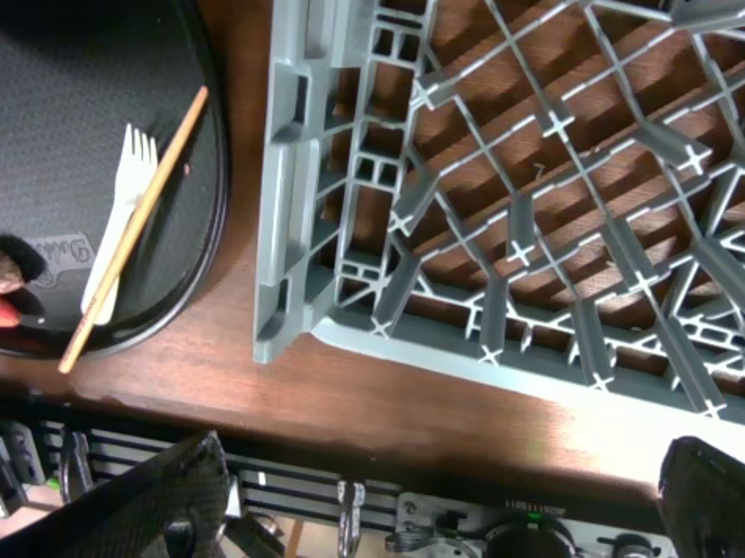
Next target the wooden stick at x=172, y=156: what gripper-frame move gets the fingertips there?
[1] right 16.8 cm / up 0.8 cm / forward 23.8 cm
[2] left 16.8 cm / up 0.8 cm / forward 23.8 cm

2

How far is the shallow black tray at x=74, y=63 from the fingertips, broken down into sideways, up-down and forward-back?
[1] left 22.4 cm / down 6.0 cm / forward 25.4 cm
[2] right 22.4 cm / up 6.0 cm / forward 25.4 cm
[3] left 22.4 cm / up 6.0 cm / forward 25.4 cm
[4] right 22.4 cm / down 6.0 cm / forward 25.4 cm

3

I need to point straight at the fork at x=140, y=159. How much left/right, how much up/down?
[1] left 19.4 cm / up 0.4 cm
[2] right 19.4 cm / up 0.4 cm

1

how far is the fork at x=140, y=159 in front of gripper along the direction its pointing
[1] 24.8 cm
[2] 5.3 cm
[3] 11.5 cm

1

